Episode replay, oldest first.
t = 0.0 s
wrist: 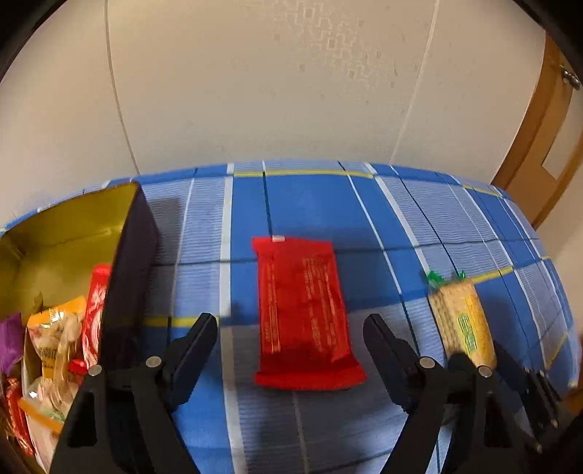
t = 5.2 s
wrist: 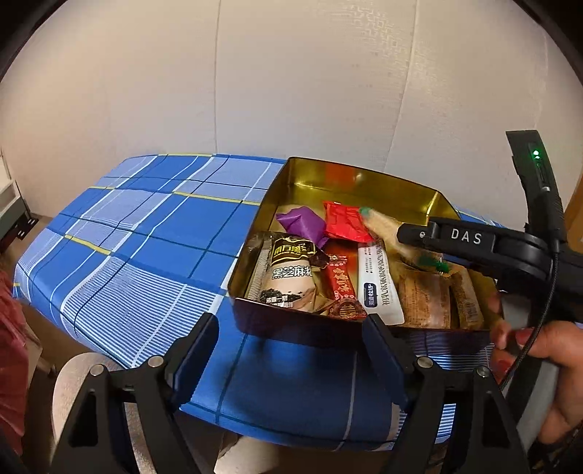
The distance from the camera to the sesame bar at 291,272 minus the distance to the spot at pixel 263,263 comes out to -0.036 m.
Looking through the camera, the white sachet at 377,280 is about 0.221 m away.
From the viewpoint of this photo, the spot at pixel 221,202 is 0.322 m away.
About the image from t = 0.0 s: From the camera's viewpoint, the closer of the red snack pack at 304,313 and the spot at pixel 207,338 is the spot at pixel 207,338.
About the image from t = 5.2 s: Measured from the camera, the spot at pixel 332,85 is 0.344 m away.
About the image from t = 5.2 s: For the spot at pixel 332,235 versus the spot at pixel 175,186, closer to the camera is the spot at pixel 332,235.
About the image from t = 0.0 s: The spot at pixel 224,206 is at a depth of 0.201 m.
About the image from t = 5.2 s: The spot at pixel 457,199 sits 0.437 m from the camera.
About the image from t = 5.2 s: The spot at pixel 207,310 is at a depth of 0.193 m.
